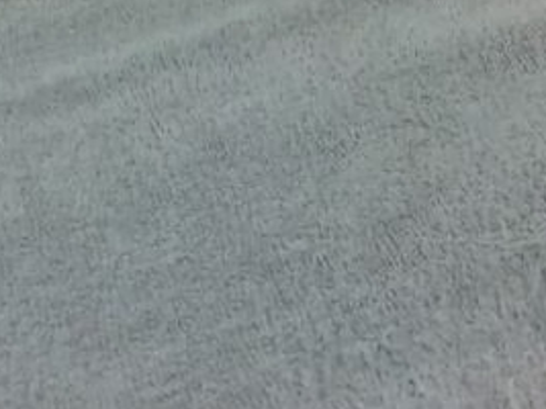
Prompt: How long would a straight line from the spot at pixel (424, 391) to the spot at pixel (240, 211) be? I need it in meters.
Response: Looks like 0.095 m.

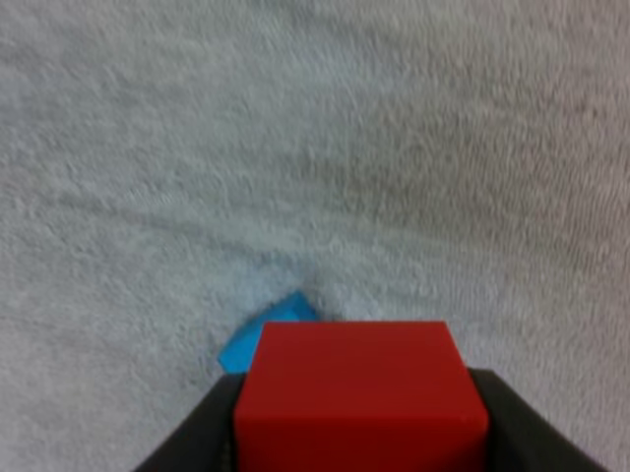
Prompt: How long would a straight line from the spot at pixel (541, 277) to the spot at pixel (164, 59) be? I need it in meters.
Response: Looks like 0.201 m.

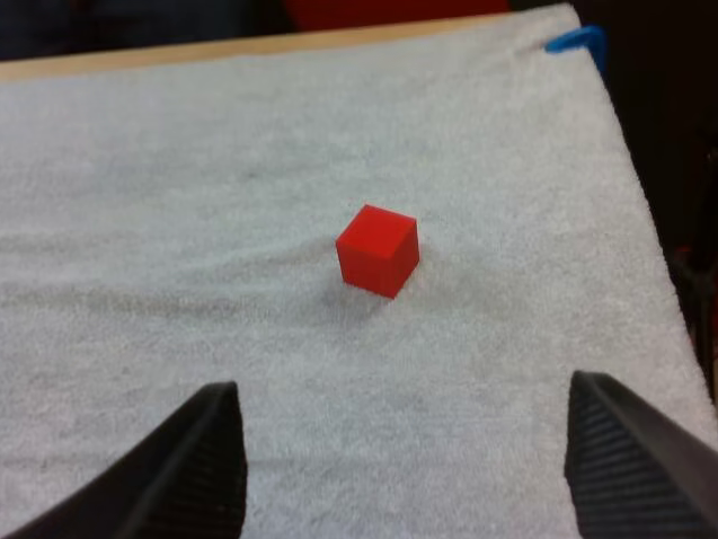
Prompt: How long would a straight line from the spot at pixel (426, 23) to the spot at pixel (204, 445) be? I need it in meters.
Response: Looks like 0.655 m.

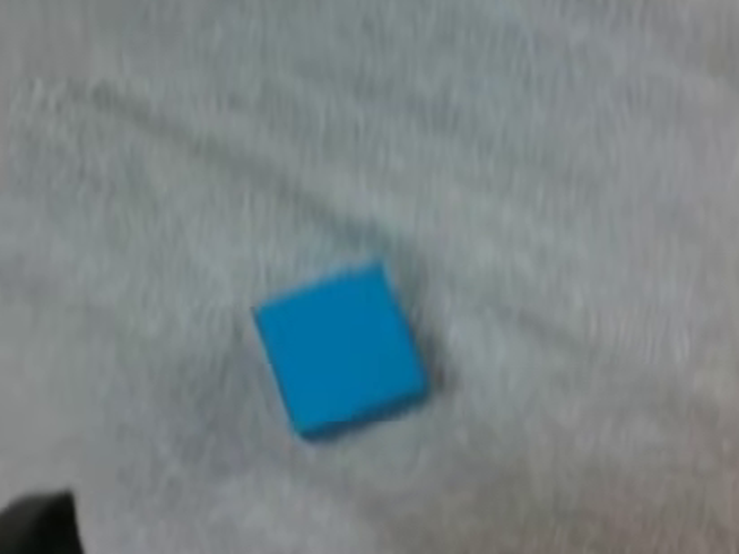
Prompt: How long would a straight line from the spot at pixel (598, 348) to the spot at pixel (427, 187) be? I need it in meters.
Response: Looks like 0.074 m.

